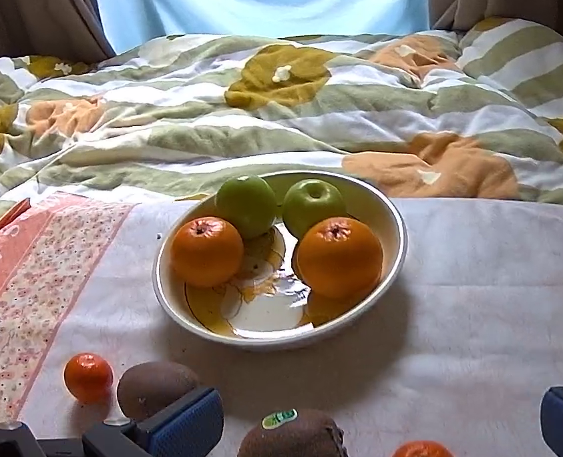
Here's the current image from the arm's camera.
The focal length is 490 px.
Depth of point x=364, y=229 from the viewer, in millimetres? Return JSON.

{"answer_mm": 356}

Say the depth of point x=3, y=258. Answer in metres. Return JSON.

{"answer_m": 0.509}

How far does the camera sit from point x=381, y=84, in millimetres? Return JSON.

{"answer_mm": 947}

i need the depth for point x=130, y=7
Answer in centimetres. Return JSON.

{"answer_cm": 165.5}

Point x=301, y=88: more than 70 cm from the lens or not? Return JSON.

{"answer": true}

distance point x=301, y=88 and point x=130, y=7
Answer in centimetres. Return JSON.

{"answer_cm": 102.3}

